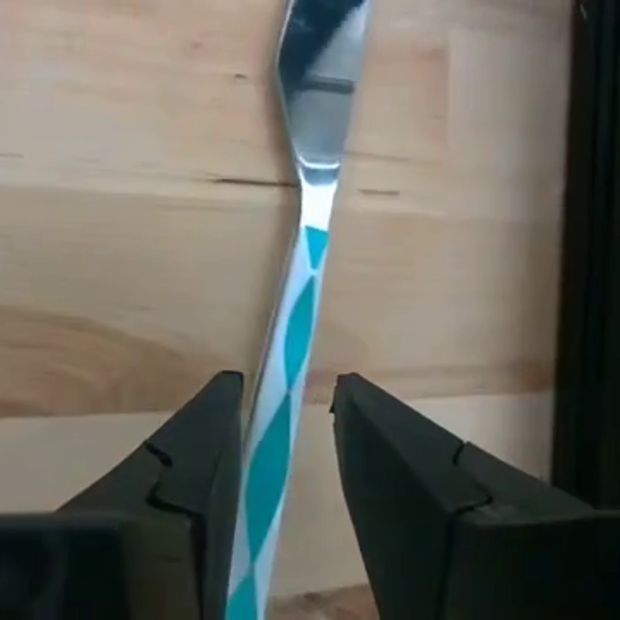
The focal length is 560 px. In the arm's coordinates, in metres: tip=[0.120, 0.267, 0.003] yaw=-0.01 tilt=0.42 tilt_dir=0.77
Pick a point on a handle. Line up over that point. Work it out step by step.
Handle: at (283, 388)
Where the gripper would land: (279, 390)
Error right in the picture ≈ 0.001 m
Error up in the picture ≈ 0.000 m
Picture right, in the arm's axes = (cos(yaw), sin(yaw)) = (cos(-0.01), sin(-0.01)) = (1.000, -0.010)
Picture up, in the arm's axes = (-sin(yaw), cos(yaw)) = (0.010, 1.000)
Move = error right × picture right + error up × picture up = 0.001 × (1.000, -0.010) + 0.000 × (0.010, 1.000) = (0.001, 0.000) m
New position = tip + move = (0.120, 0.267) + (0.001, 0.000) = (0.121, 0.267) m
Length of the move = √(0.001² + 0.000²) = 0.001 m
Lined up before the move (within 0.02 m)? 0.001 < 0.02, so yes
